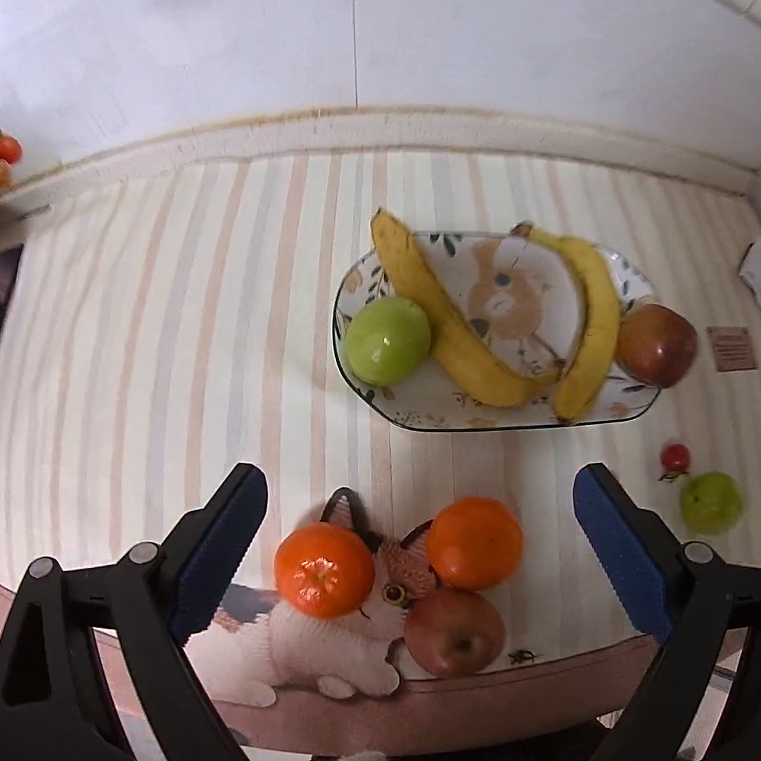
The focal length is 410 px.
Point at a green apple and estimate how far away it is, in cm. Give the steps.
Pixel: (389, 342)
Opposite edges: (349, 374), (422, 309)
Size in pixels = sqrt((422 - 349)^2 + (374 - 309)^2) = 98 px
Physical size ≈ 6.3 cm
Depth = focal length * physical size / size in pixels = 410 * 6.3 / 98 = 26.4 cm
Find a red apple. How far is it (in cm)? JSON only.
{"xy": [657, 346], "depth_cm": 25.2}
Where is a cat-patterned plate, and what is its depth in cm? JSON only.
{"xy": [469, 422], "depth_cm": 27.6}
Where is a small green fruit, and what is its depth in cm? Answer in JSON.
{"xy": [712, 503], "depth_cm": 24.8}
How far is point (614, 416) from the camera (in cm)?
28.3
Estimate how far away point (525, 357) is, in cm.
31.5
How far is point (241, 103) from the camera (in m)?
0.323
